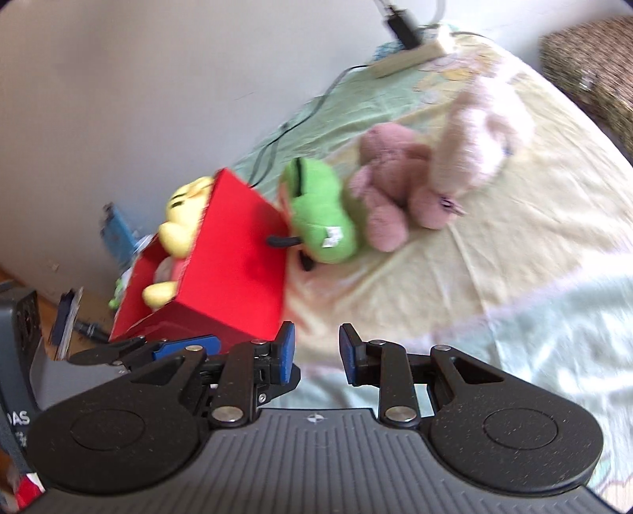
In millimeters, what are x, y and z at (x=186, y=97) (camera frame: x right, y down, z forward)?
(-336, -410, 633)

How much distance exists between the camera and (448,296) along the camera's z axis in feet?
0.69

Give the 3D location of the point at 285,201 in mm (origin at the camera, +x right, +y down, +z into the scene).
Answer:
(-32, -56, 307)

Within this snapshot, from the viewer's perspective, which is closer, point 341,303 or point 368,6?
point 341,303

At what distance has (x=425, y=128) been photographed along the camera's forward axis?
12.73 inches

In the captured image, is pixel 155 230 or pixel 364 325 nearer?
pixel 364 325

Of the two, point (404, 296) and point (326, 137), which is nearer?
point (404, 296)

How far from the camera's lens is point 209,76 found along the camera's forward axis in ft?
1.94

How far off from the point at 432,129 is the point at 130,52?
0.73 m

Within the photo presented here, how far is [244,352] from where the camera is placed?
0.280 ft

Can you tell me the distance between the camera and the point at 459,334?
0.19m

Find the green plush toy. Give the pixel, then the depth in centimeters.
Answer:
(322,216), 28.3 centimeters

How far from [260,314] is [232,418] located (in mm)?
261

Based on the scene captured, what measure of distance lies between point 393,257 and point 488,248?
0.293 feet

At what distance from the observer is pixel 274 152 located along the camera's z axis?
62.3 cm

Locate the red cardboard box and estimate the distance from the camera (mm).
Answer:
(234, 257), 308 mm

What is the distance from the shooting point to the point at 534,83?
22.7cm

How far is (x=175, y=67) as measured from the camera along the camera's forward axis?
56.2 cm

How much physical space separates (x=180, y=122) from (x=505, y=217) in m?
0.79
